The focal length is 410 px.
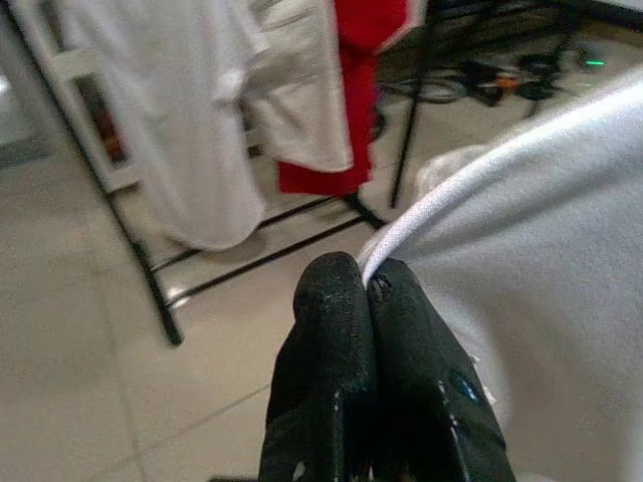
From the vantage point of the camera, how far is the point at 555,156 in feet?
0.25

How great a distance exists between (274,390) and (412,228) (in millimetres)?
38

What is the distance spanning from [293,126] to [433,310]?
0.87 m

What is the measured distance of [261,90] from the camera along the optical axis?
81.8 cm

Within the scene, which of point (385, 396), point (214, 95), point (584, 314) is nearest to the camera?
point (385, 396)

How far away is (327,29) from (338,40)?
6.9cm

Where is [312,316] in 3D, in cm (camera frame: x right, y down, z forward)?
(-0.2, 1.3, 6.7)

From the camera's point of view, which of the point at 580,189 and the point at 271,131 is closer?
the point at 580,189

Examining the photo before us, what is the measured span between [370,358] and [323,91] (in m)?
0.82

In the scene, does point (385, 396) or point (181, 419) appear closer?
point (385, 396)

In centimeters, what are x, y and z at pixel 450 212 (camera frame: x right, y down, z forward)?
(2.5, -0.5, 8.1)

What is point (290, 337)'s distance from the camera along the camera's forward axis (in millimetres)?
75

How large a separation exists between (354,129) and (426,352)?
2.970 feet

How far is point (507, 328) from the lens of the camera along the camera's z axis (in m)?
0.10

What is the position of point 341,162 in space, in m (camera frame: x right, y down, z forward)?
(0.040, -0.171, 0.905)

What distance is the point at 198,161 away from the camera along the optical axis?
0.87 m

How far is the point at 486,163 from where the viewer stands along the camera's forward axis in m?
0.07

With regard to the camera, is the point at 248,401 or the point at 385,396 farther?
the point at 248,401

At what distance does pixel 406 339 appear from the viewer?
0.211 feet

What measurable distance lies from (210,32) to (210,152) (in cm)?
24.3

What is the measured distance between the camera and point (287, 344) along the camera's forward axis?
73mm

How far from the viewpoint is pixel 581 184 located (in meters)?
0.08

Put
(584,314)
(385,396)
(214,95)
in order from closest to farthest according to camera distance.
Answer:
(385,396) < (584,314) < (214,95)
